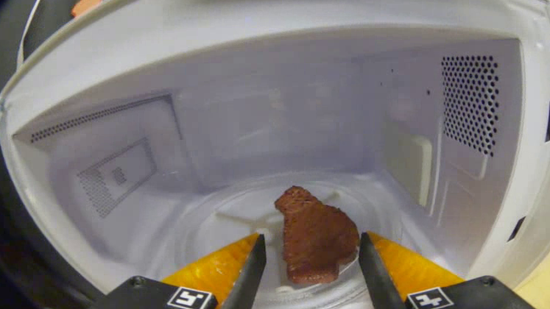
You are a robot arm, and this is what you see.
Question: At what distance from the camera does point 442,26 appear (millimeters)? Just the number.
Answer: 50

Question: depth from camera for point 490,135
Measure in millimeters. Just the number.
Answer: 86

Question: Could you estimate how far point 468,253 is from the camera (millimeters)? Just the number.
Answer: 106

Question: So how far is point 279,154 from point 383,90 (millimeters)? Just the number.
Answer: 168

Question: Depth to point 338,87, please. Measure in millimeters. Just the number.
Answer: 280

